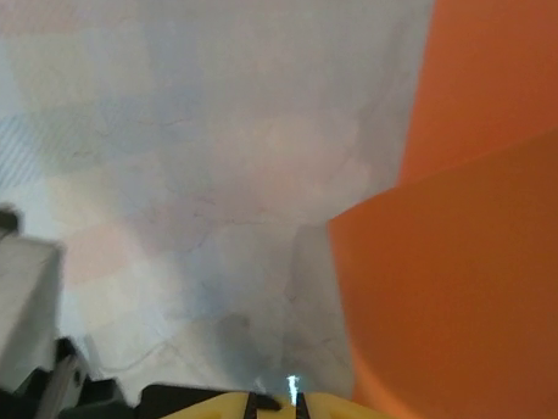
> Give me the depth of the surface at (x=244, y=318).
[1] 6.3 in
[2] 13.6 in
1
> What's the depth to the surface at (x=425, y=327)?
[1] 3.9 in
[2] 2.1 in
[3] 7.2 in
1
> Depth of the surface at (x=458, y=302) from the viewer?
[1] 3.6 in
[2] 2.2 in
1
